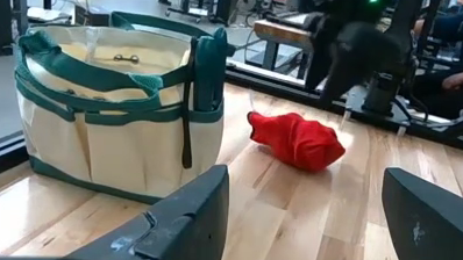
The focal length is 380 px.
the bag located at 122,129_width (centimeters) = 18.5
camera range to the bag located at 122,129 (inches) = 13.1
